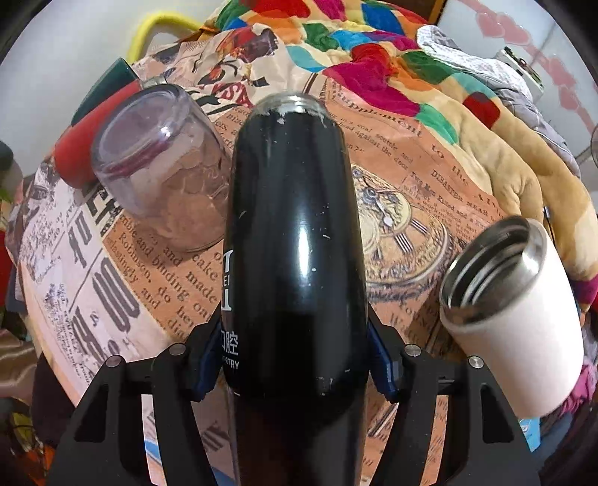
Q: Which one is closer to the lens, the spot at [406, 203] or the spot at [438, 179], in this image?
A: The spot at [406, 203].
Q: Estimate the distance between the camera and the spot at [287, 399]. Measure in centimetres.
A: 6.4 centimetres.
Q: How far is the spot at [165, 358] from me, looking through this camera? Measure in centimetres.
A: 6.8 centimetres.
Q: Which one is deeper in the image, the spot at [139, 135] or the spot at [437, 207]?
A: The spot at [437, 207].
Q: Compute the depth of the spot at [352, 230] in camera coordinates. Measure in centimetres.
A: 8.9 centimetres.
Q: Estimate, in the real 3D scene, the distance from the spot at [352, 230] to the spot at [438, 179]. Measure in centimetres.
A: 25.7 centimetres.
